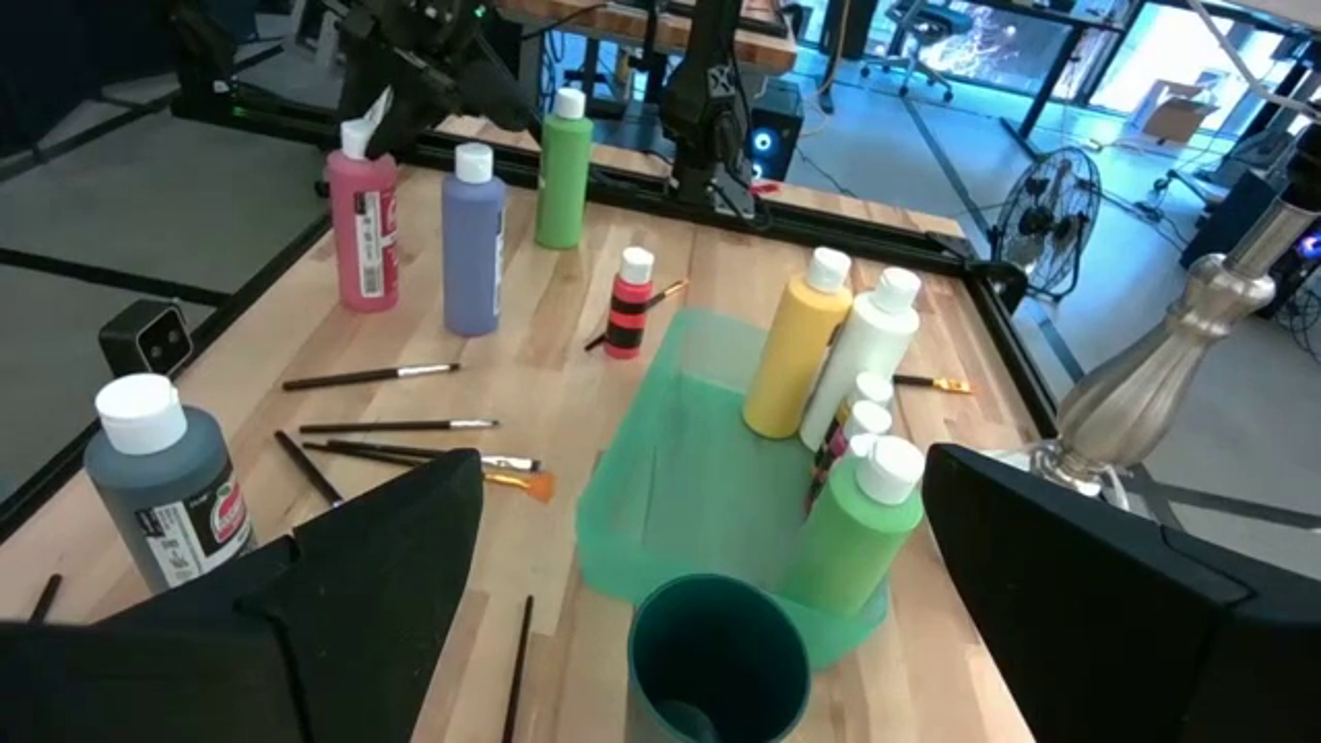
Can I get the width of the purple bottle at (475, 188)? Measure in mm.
about 47 millimeters

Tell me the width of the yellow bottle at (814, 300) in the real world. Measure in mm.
about 42 millimeters

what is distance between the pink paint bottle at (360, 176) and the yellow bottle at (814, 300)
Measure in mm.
about 358 millimeters

